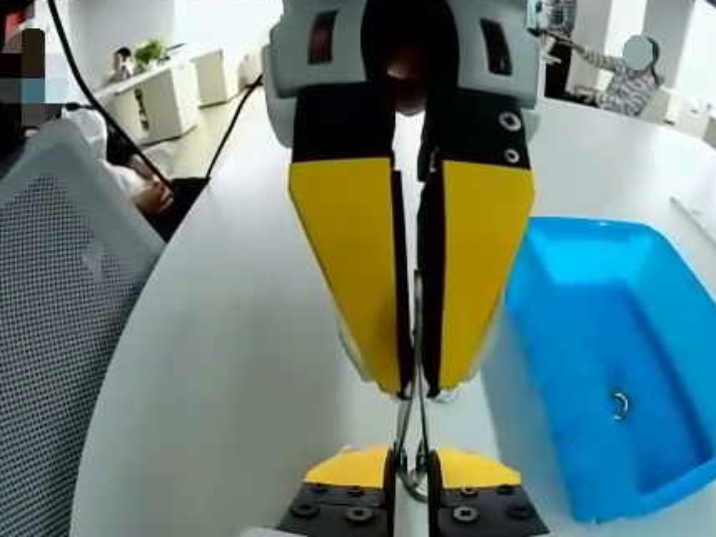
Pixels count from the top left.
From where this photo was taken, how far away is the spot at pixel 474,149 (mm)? 70 mm
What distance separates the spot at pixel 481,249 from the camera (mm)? 66 mm
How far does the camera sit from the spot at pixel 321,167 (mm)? 69 mm
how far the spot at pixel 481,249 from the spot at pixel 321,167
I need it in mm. 36 mm
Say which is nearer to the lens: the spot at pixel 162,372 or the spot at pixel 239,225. the spot at pixel 162,372
